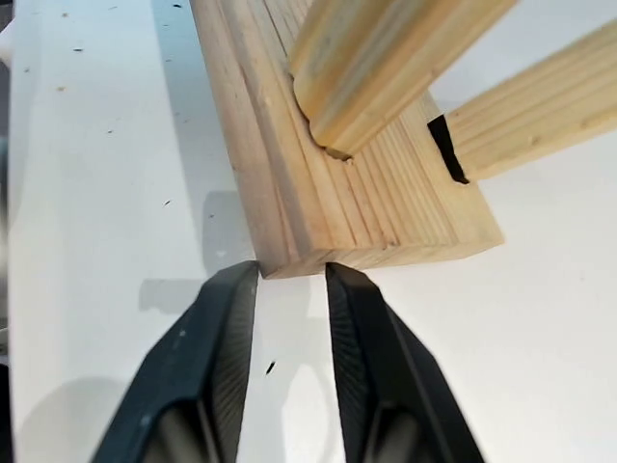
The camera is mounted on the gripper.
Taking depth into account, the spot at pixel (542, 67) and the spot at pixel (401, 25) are 10 centimetres apart.
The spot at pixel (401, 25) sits 8 centimetres from the camera.
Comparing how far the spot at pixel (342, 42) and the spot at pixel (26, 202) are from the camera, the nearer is the spot at pixel (342, 42).
